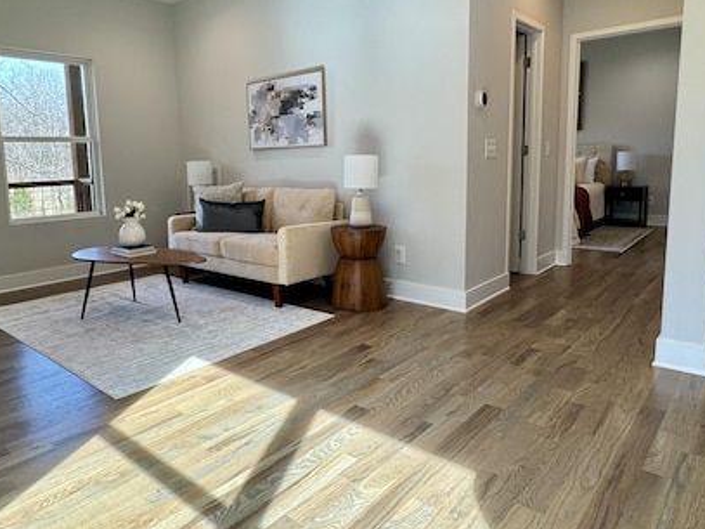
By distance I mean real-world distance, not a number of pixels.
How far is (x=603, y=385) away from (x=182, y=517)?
1.96 m

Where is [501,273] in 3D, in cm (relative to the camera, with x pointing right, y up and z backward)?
(114, -5, -416)

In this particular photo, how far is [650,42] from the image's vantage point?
712 cm

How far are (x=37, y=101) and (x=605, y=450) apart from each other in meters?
4.96

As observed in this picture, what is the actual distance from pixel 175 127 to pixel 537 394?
4.58 m

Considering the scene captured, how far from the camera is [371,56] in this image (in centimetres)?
375

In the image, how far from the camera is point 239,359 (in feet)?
9.04

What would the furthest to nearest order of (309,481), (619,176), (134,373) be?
(619,176), (134,373), (309,481)

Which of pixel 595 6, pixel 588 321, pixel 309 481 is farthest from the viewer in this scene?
pixel 595 6

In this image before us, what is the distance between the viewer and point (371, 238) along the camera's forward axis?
142 inches

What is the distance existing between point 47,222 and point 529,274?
176 inches

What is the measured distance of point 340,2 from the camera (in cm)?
383

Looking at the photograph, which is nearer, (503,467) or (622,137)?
(503,467)

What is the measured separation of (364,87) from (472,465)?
2.88 meters

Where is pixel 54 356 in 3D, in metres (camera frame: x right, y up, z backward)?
(-1.73, -0.53, -2.72)

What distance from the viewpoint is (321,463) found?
1837 millimetres

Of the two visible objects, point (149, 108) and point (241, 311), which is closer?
point (241, 311)

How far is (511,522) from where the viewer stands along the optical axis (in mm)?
1608

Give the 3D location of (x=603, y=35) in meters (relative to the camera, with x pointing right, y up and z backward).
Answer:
(2.20, 2.07, -4.67)

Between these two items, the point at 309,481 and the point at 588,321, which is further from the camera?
the point at 588,321

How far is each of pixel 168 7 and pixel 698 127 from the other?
491 centimetres

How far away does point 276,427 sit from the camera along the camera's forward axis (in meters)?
2.07

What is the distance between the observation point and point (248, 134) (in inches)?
186
